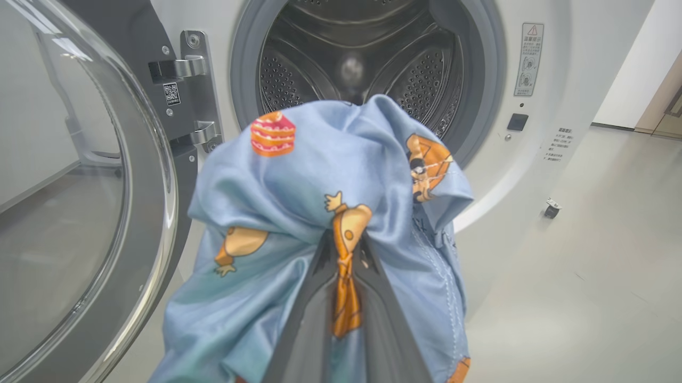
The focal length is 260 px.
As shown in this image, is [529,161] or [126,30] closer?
[126,30]

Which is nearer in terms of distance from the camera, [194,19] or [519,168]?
[194,19]

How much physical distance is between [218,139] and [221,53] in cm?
9.9

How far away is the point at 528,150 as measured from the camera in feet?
1.14

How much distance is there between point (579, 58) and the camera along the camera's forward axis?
0.28m

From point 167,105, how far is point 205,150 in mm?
88

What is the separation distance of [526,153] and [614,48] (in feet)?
0.47

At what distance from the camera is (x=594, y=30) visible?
26.4cm

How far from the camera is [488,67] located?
0.963 ft

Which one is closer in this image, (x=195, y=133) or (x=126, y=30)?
(x=126, y=30)

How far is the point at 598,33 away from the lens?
266 millimetres

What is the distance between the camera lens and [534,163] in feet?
1.14

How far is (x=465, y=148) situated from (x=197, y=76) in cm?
34.8

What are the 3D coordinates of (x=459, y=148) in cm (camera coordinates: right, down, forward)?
(16.2, -7.7, 35.9)

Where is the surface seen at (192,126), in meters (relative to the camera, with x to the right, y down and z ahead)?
(-0.166, -0.086, 0.286)

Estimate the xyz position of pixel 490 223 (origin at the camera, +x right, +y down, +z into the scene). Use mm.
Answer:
(228, 31, 395)

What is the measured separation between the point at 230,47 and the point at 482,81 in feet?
0.95

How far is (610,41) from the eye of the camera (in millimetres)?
271

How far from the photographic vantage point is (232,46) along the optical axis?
279mm

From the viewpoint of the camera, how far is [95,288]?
0.22 m

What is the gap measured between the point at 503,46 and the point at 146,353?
71.2cm
